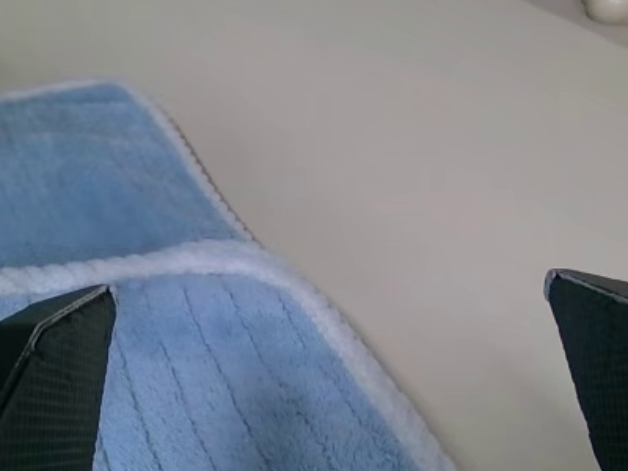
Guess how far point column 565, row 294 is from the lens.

The distance from the camera to point column 565, row 294 is 3.8 in.

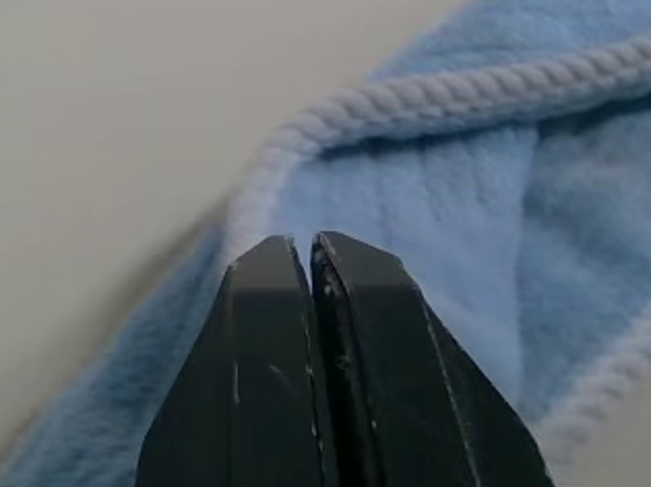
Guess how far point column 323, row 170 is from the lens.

The distance from the camera to point column 323, row 170 is 6.1 in.

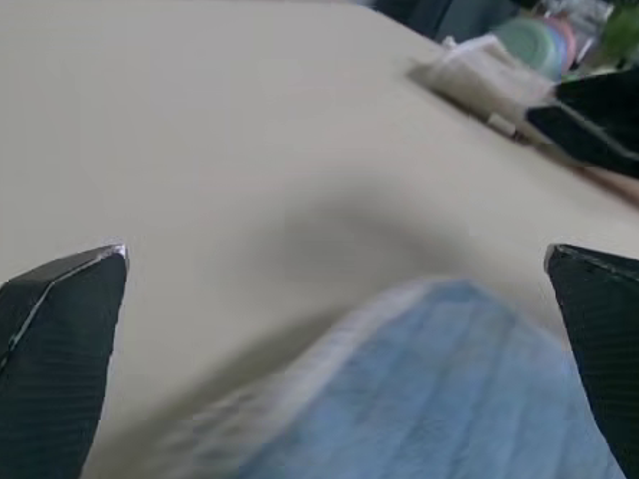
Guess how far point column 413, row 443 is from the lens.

The distance from the camera to point column 413, row 443 is 6.0 in.

